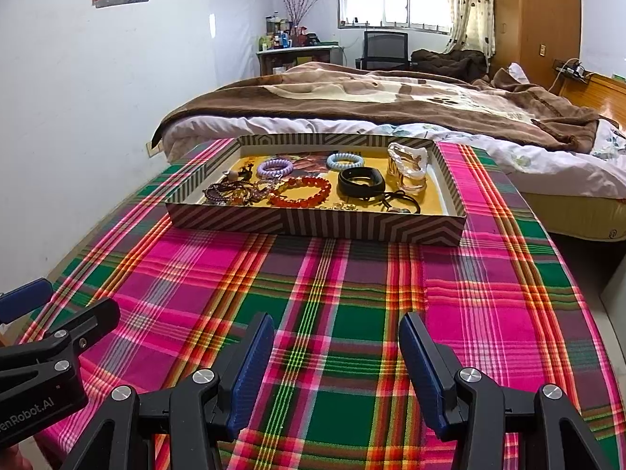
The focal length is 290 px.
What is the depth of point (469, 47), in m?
2.09
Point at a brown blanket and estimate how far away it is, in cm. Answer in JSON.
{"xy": [511, 110], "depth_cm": 115.8}
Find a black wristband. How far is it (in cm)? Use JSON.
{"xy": [353, 189], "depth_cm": 33.2}
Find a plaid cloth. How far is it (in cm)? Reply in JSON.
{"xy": [337, 457], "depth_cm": 13.3}
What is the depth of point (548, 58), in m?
1.37
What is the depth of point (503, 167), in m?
0.67
